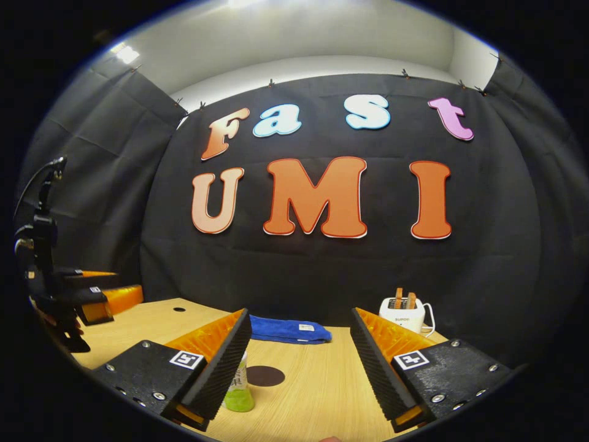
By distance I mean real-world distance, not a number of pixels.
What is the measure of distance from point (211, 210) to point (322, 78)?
898mm

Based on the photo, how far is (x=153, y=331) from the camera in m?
0.389

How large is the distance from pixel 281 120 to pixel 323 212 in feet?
1.662

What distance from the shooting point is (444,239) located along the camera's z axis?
1.494 feet

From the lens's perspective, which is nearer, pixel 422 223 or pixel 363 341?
pixel 363 341

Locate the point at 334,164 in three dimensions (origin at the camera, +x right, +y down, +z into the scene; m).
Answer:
(0.127, -0.207, 0.604)

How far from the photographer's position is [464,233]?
431 mm

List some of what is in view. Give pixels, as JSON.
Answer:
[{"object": "dark round coaster", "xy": [265, 375]}, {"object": "water bottle", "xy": [238, 386]}]

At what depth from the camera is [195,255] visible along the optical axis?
749mm

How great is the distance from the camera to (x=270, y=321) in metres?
0.565

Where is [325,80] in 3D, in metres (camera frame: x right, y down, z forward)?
(0.145, -0.791, 0.720)

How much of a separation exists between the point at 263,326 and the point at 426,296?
0.518 m

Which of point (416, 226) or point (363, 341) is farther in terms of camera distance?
point (416, 226)

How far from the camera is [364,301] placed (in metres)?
0.525

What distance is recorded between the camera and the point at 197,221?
76.9 centimetres

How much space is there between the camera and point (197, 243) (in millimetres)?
755

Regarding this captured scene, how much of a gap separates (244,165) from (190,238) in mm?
424

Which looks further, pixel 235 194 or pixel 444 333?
pixel 235 194
